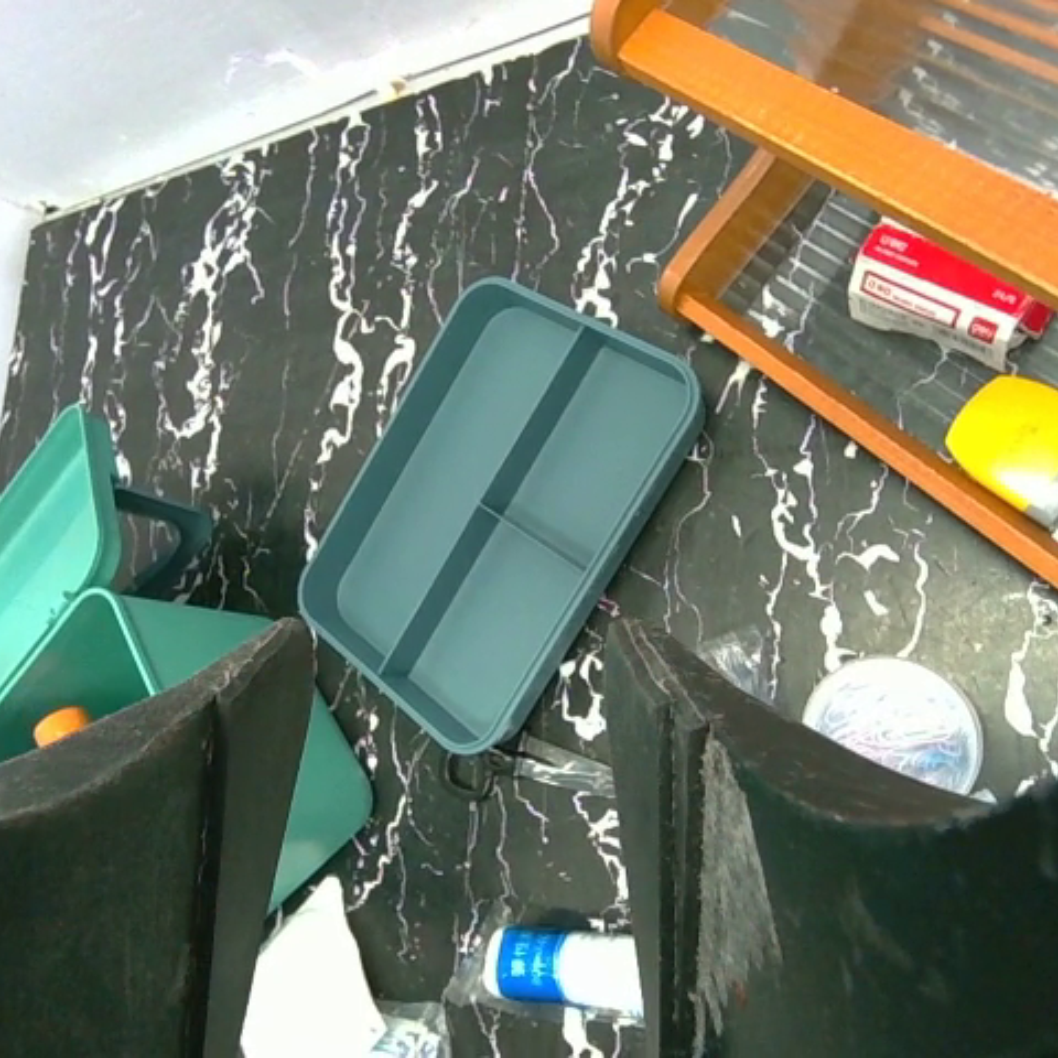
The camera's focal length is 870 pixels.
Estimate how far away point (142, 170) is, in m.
0.696
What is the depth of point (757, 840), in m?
0.066
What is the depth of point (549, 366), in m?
0.464
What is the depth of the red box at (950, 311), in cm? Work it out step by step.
True size ≈ 7.1 cm
Opposite edges: (855, 260), (1016, 347)
Apparent size = sqrt((1016 - 855)^2 + (347 - 260)^2) = 183 px
Distance from the camera = focal length * true size / apparent size = 870 * 7.1 / 183 = 33.8 cm
